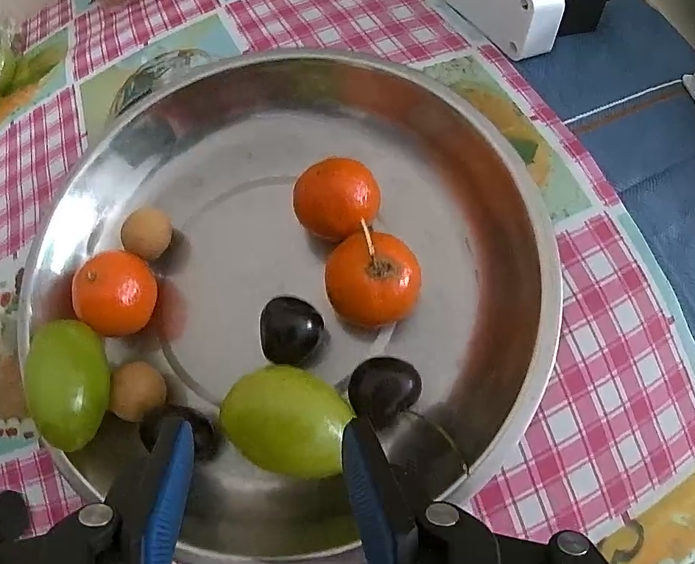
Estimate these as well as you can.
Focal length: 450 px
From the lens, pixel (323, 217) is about 181 millimetres away.
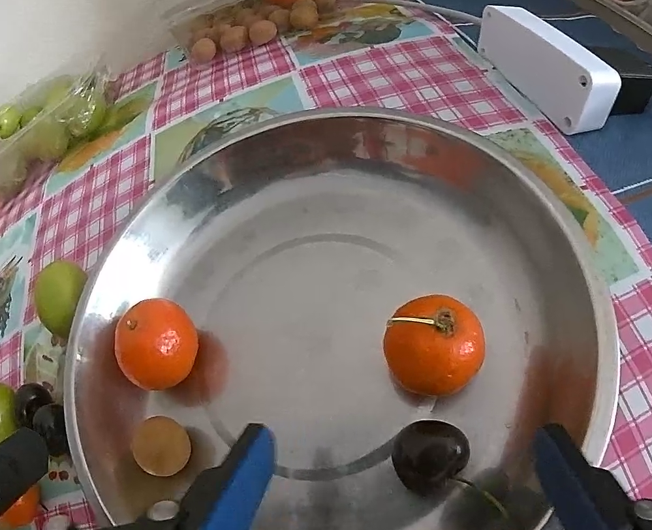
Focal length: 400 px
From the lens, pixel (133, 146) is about 290 millimetres away.
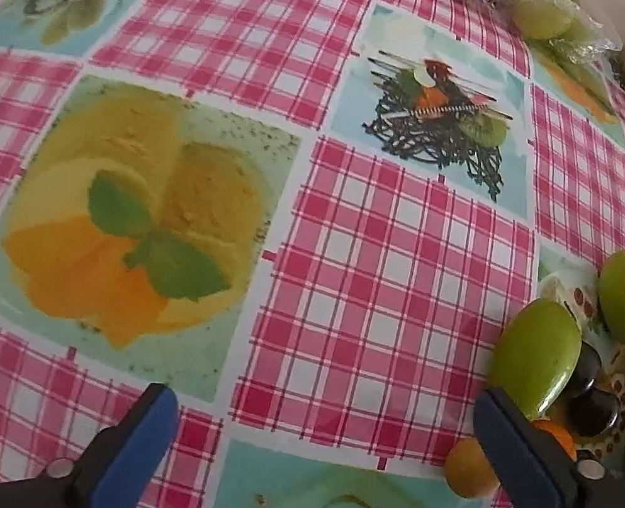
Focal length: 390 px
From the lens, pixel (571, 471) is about 60 millimetres away.
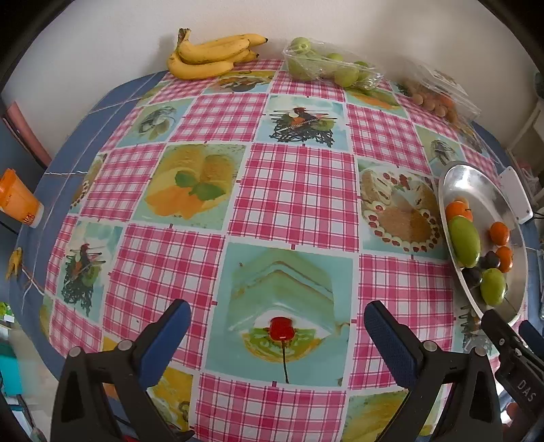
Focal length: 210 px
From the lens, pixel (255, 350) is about 150 millimetres away.
